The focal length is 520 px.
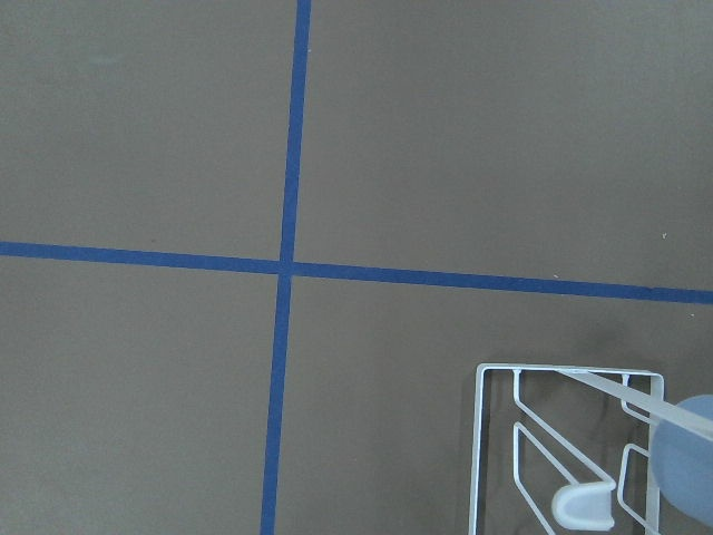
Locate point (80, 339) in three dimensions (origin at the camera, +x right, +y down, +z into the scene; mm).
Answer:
(-197, 50, 369)

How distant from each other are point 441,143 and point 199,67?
18.4 centimetres

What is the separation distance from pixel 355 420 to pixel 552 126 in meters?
0.26

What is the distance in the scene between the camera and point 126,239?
371 millimetres

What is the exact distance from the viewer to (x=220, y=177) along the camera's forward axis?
37.3cm

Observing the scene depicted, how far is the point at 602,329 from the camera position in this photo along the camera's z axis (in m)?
0.38

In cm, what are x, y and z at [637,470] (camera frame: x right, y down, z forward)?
(20.2, 14.4, 37.0)

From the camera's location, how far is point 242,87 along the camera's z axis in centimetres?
37.4

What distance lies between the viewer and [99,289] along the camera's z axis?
1.213ft

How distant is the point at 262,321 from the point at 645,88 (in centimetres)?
32.9

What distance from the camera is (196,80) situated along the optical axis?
0.37m

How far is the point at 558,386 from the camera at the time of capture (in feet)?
1.23

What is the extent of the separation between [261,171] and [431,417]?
216 mm

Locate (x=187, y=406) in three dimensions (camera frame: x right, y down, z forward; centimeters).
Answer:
(-12.0, 9.7, 36.9)

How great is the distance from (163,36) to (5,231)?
0.592 feet

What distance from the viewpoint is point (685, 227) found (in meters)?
0.38

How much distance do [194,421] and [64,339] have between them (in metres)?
0.11

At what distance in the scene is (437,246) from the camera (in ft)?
1.23
